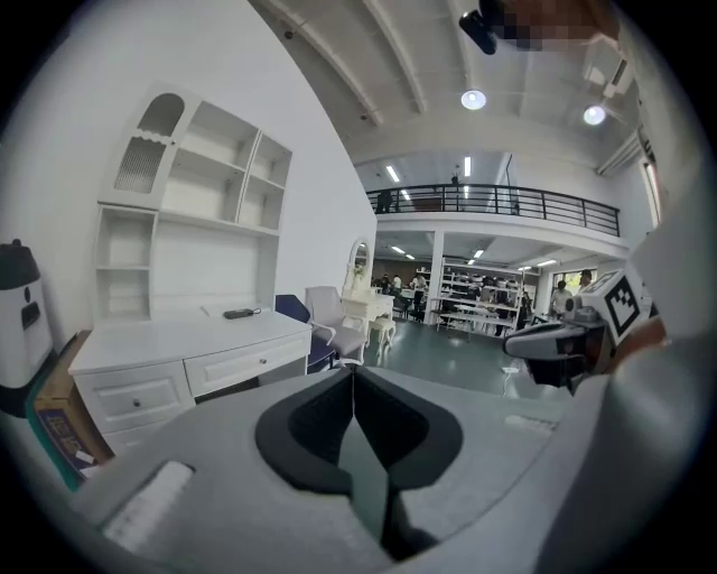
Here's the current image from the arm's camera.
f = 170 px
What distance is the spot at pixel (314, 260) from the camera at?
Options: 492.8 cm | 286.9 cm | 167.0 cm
167.0 cm
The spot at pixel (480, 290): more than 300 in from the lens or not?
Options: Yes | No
No
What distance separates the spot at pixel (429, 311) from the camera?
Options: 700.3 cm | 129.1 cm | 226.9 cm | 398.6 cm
398.6 cm
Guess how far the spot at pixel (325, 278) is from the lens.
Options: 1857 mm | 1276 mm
1857 mm
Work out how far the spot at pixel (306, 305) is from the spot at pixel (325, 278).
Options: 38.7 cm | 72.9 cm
38.7 cm
